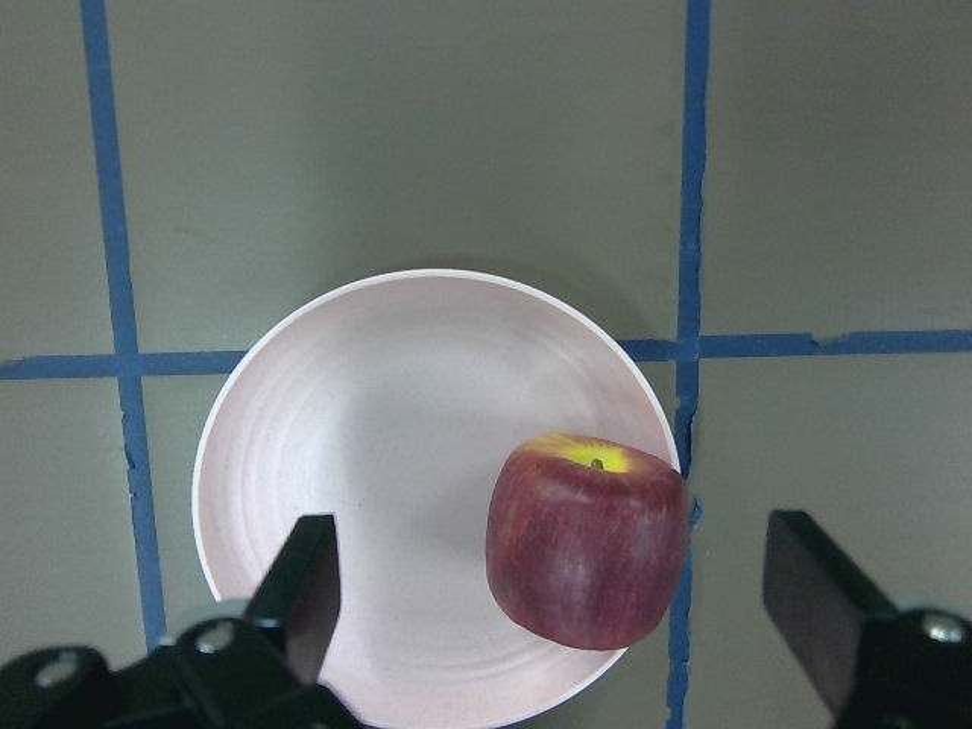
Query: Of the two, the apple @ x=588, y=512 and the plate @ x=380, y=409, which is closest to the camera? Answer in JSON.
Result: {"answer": "apple"}
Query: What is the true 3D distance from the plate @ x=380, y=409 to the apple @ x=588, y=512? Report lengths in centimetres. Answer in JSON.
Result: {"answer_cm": 10.6}
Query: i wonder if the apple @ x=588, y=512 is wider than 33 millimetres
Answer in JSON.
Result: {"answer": true}
